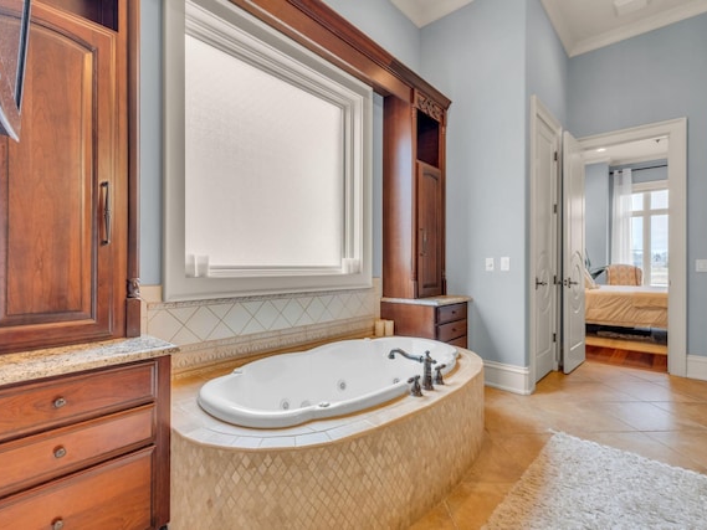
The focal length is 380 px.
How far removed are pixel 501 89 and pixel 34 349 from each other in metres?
3.52

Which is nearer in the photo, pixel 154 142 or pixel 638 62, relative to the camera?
pixel 154 142

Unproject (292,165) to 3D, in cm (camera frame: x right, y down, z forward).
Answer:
(-42, -68, 256)

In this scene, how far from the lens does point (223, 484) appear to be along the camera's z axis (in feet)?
3.88

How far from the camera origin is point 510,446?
220 cm

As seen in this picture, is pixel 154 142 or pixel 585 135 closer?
pixel 154 142

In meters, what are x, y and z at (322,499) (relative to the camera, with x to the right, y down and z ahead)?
(-0.10, 0.78, 1.24)

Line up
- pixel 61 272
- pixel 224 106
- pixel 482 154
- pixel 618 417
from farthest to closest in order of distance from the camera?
pixel 482 154 > pixel 618 417 > pixel 224 106 > pixel 61 272

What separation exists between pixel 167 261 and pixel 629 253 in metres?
8.65

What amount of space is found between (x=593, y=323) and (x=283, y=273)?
4875mm

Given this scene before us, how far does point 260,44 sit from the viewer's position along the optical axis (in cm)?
224

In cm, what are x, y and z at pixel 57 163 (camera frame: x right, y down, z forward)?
(-102, -35, 126)

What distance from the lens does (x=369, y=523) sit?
1.35 meters

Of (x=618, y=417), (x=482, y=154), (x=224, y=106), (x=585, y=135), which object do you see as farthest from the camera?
(x=585, y=135)

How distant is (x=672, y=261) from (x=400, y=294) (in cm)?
265

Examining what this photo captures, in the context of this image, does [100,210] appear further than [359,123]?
No

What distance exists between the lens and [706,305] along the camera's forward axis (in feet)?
11.4

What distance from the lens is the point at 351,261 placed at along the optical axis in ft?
9.62

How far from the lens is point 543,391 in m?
3.15

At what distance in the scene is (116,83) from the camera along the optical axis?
1.39 m

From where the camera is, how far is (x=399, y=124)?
10.5ft

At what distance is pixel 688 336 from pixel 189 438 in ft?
14.1

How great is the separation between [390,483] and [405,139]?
2563 mm
